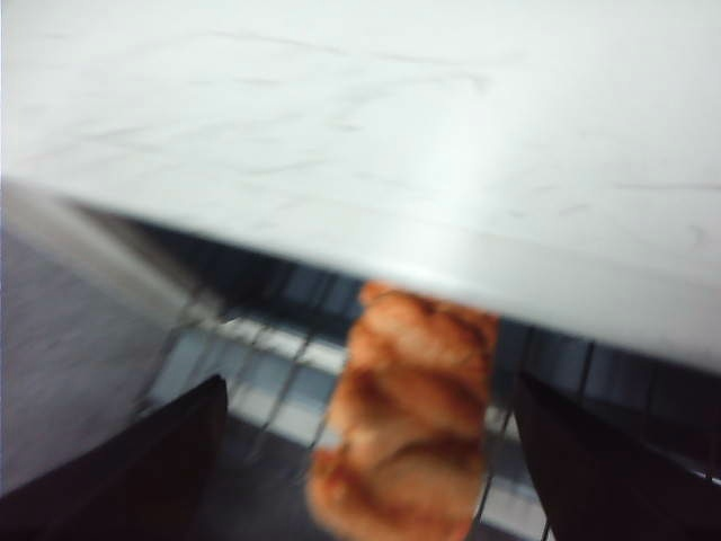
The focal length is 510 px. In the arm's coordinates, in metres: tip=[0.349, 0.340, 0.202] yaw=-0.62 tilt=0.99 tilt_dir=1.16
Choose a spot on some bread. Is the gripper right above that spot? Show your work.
Bread: pixel (410, 410)
Going straight down, the gripper lands at: (413, 439)
Offset right in the picture ≈ -0.001 m
Offset up in the picture ≈ 0.009 m
Picture right, in the arm's axes = (cos(yaw), sin(yaw)) = (cos(-0.62), sin(-0.62)) = (0.814, -0.581)
Picture up, in the arm's axes = (-sin(yaw), cos(yaw)) = (0.581, 0.814)
Move = offset right × picture right + offset up × picture up = -0.001 × (0.814, -0.581) + 0.009 × (0.581, 0.814) = (0.004, 0.008) m
Target = tip + move = (0.349, 0.340) + (0.004, 0.008) = (0.353, 0.348) m
Length of the move = √(0.004² + 0.008²) = 0.009 m
Lined up (within 0.02 m)? 0.009 < 0.02, so yes
